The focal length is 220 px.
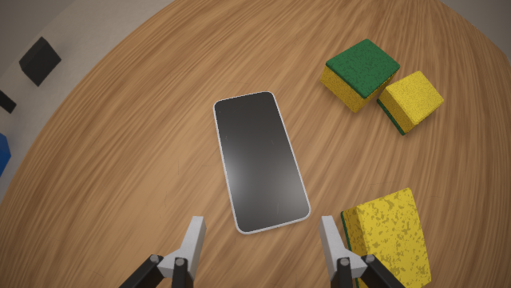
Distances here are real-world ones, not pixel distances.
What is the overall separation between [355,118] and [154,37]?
1.063 ft

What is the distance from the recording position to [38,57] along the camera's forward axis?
4.544ft

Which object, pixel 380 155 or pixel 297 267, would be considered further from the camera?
pixel 380 155

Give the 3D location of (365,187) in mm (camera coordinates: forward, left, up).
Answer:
(207, -114, -45)

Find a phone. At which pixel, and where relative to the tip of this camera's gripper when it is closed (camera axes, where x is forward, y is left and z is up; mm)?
[258, 163], offset (78, 1, 32)

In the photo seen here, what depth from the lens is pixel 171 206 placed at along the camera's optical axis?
0.659 ft

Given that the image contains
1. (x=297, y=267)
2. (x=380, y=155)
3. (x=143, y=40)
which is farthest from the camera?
(x=143, y=40)

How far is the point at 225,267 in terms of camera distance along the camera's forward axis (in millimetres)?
178

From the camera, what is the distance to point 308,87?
10.19 inches

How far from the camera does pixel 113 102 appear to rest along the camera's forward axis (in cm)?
25.5

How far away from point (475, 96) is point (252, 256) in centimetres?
47.4

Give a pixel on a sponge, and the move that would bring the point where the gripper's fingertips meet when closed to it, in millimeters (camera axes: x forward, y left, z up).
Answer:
(389, 237), offset (15, -106, -26)

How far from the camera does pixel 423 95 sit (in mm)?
220

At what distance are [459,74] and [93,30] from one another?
9.857 feet

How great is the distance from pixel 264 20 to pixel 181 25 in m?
0.138

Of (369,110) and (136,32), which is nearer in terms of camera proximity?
(369,110)

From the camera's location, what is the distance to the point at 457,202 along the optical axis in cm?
19.2

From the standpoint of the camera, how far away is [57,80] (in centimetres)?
154.0

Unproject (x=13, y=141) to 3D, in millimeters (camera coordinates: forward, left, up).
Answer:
(1260, 2430, 20)
